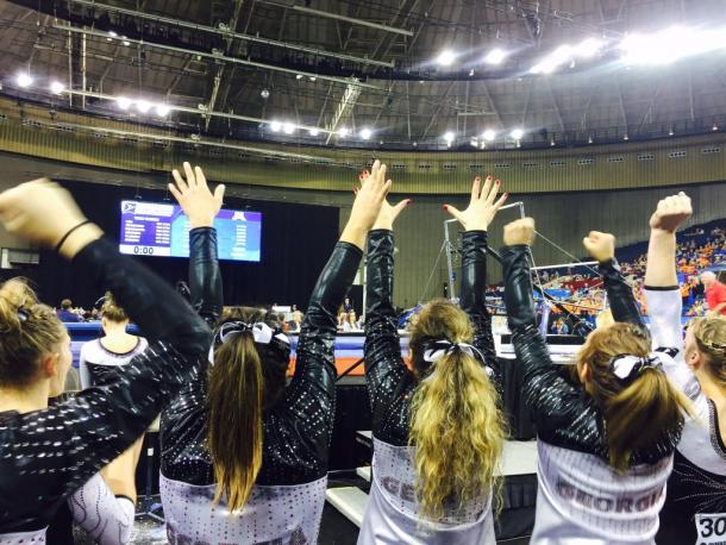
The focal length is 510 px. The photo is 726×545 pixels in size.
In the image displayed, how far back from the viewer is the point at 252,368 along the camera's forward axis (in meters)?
1.05

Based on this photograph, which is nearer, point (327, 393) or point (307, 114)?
point (327, 393)

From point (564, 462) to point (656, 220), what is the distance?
2.60ft

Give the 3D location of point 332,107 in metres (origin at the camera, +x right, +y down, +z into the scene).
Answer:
(-0.97, -5.27, 16.44)

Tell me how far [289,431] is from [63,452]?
0.47m

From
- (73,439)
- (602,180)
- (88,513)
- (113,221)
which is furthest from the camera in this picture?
(602,180)

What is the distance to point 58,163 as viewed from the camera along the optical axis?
14.0 m

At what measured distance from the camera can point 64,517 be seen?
1.00 m

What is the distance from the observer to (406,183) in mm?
17875

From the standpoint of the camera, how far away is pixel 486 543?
1.37 m

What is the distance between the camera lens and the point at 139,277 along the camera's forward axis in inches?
29.8

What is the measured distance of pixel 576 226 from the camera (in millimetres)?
17484

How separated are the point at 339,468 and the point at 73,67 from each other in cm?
1398

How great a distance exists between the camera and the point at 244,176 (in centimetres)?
1642

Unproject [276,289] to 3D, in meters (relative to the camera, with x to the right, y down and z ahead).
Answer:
(-2.46, 0.49, 14.70)

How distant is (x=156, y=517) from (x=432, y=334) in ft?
8.51

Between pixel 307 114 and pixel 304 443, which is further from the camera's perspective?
pixel 307 114

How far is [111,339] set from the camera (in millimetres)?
2910

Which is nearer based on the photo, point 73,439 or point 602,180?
point 73,439

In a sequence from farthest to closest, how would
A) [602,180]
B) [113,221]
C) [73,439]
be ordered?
[602,180], [113,221], [73,439]

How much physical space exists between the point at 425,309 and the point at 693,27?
1396 centimetres

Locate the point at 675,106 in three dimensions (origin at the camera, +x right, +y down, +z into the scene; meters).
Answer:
(9.58, -5.09, 15.78)

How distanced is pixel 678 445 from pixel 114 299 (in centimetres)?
143
